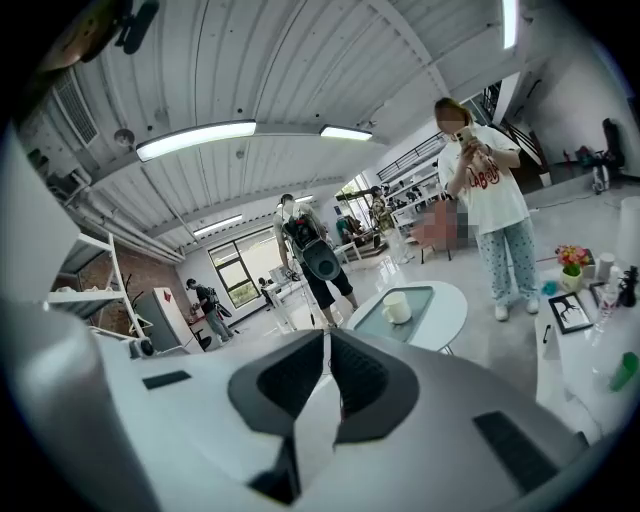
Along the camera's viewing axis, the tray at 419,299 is 56.0 cm out.
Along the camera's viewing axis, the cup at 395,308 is 46.7 cm out.
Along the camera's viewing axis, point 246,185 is 276.2 cm out.
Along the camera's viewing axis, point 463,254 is 182.7 cm out.
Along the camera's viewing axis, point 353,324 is 61.9 cm out.
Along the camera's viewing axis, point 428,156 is 257.7 cm out.
